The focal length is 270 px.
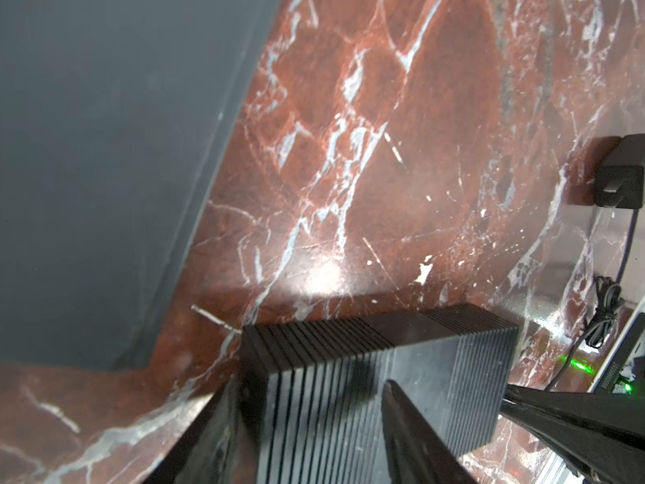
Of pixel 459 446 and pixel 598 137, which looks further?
pixel 598 137

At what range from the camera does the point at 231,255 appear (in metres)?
0.092

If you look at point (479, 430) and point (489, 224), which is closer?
point (479, 430)

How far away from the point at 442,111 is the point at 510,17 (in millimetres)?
63

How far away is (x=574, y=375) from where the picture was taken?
28.8 centimetres

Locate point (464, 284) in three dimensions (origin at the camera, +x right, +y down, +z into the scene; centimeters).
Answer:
(8.3, 2.4, 16.4)

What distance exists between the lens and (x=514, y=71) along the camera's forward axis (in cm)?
15.0

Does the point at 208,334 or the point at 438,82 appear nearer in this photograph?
the point at 208,334

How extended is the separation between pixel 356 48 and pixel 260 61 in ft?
0.126

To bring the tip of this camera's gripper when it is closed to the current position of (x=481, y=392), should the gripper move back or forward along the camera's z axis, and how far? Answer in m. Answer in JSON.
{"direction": "forward", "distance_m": 0.042}

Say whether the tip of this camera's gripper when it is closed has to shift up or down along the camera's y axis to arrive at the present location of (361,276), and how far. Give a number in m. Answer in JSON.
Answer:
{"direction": "up", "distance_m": 0.036}

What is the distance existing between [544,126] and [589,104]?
58mm

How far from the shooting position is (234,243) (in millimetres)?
92

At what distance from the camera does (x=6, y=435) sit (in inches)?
2.75

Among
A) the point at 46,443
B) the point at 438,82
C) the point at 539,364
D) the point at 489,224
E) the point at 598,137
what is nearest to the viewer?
the point at 46,443

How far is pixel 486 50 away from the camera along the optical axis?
5.34 inches

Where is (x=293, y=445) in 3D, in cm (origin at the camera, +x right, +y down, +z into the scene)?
(-0.9, 6.1, 8.6)

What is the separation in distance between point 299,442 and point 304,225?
0.222 ft

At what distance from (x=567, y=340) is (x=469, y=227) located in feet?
0.658

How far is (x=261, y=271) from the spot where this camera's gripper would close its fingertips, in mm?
44

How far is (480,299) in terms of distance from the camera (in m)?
0.175

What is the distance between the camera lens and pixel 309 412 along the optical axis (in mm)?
86

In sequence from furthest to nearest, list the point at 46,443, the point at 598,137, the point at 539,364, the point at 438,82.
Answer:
the point at 539,364 → the point at 598,137 → the point at 438,82 → the point at 46,443

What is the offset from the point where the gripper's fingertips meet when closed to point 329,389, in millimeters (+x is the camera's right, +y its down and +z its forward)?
(7, -6, -5)

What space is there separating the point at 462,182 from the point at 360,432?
0.393ft

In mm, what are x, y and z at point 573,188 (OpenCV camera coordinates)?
(184, -37, 209)

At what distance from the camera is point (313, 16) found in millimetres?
91
